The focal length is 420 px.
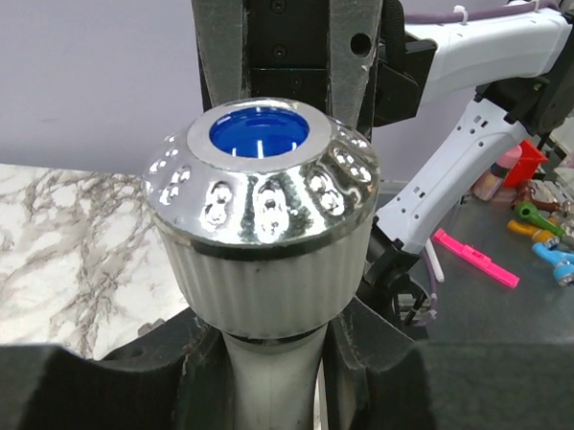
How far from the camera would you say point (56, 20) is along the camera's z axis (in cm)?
62.8

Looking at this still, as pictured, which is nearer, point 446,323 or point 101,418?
point 101,418

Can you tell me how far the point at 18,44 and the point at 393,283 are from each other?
65.7 centimetres

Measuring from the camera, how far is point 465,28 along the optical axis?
13.06 inches

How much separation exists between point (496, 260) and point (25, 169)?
851 millimetres

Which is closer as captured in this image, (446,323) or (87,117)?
(446,323)

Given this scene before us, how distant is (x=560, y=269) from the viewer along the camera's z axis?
70.2cm

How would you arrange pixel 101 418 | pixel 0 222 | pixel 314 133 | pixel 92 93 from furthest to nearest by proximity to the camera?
pixel 92 93 > pixel 0 222 > pixel 314 133 > pixel 101 418

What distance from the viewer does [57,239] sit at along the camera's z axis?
2.079ft

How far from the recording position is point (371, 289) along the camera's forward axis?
1.794ft

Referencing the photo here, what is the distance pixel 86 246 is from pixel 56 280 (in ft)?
0.225

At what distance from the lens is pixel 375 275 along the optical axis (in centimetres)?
51.8

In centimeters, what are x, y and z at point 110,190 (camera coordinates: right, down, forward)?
(-30.4, -4.3, 73.0)

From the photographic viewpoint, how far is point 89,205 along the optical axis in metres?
0.696

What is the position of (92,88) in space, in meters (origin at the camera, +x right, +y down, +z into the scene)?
(-0.322, -0.210, 0.702)

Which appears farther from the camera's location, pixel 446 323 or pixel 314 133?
pixel 446 323

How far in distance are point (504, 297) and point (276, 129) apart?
715 millimetres

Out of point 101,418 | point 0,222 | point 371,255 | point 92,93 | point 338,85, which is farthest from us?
point 92,93

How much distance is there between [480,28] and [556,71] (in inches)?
4.94

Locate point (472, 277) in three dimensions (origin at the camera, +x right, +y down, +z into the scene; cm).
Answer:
(31.8, 10.6, 69.0)

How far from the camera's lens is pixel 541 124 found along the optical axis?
0.436 metres

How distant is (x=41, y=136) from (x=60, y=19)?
0.726ft

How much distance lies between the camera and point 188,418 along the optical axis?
0.202ft
